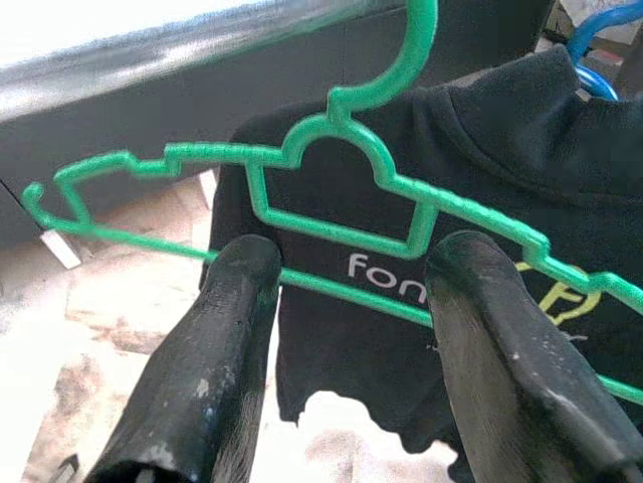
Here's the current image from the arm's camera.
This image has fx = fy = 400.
Distance from camera to the spot at pixel (24, 422) minus distance to the spot at pixel (252, 397): what is it in inches? Round it. Just the number. Answer: 30
Between the spot at pixel (24, 422) and the spot at pixel (229, 412), how far is it in inches? Round it. Just the number. Answer: 40
Please tell me the depth of the spot at pixel (325, 459) as seen from the camera. Answer in inches. Round it. Just the number. Answer: 30
Of the two, the spot at pixel (208, 328) and the spot at pixel (45, 379), which is closest to the camera? Answer: spot at pixel (208, 328)
